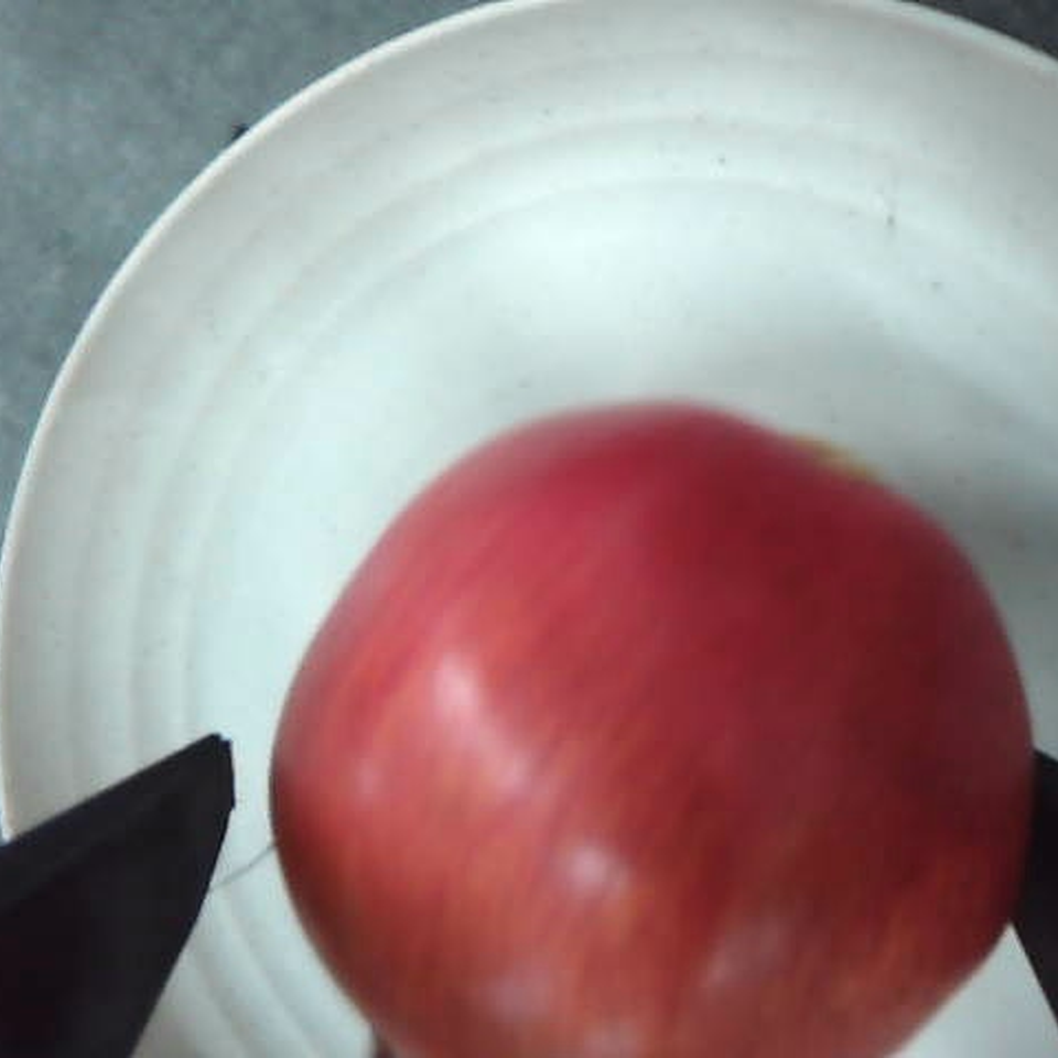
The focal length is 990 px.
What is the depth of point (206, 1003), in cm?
16.1
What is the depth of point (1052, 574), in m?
0.133
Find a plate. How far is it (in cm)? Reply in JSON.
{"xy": [860, 225], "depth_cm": 12.9}
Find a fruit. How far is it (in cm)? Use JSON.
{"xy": [651, 770], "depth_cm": 7.7}
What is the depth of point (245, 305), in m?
0.146
